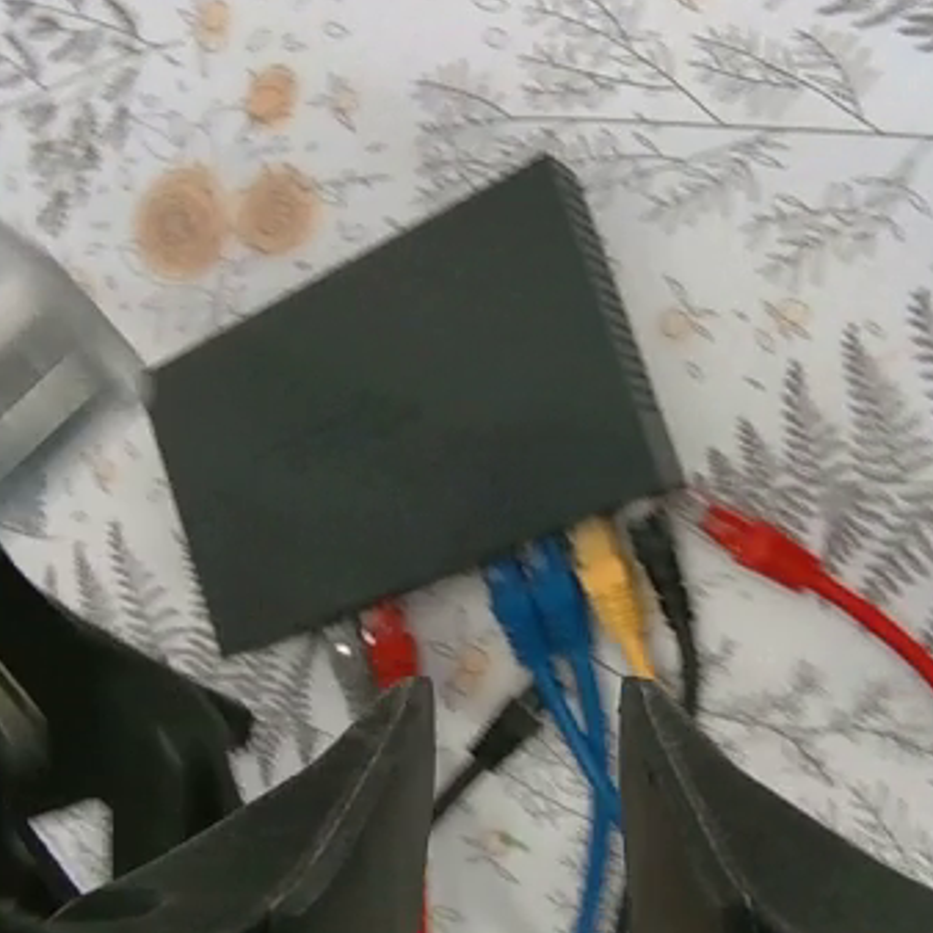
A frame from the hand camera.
For alignment with the yellow plug located at (603, 570), the direction of travel is right.
The TCP must translate sideways to align with the red plug located at (763, 547), by 2.5 inches right.
The fingertips would draw even with the yellow plug located at (603, 570) after a forward move of 4.5 inches.
